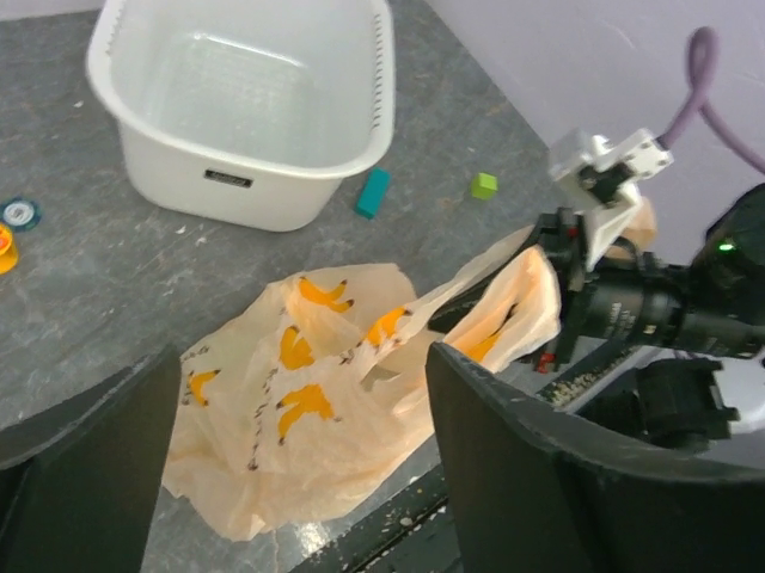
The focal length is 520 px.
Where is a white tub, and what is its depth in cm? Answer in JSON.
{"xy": [243, 86], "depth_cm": 67.8}
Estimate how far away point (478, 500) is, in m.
0.105
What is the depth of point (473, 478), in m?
0.108
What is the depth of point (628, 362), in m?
0.667
